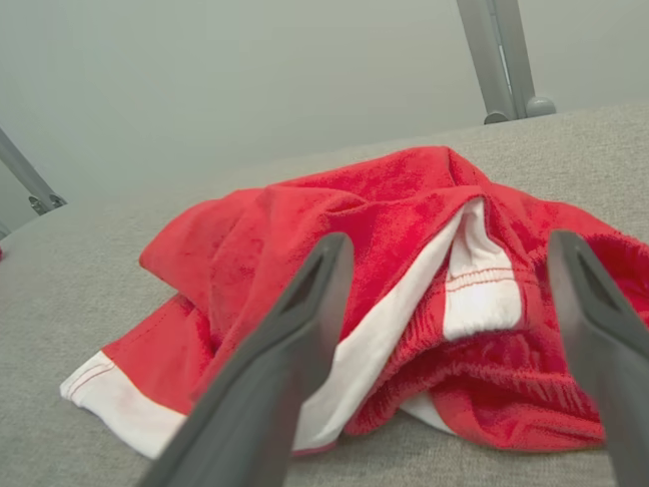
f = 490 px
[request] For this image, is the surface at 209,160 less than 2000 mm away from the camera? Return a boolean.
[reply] true
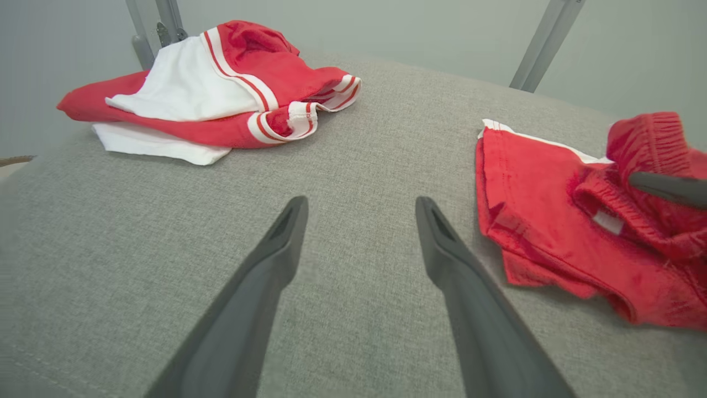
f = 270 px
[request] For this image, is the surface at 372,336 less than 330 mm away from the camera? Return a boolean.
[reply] true
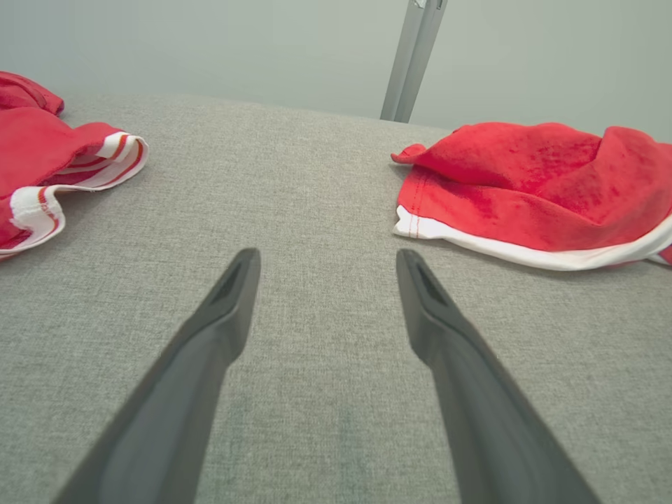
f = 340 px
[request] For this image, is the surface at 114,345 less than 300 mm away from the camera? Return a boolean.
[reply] true
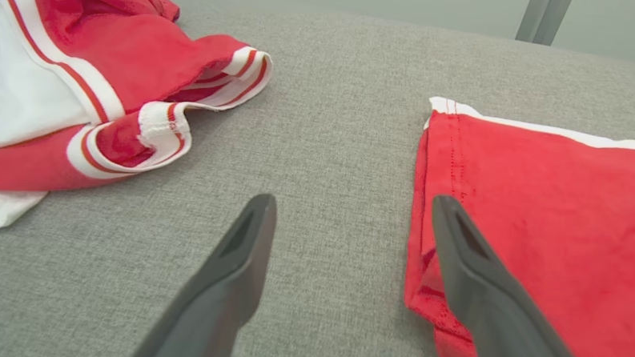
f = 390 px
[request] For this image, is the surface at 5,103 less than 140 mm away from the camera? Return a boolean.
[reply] false
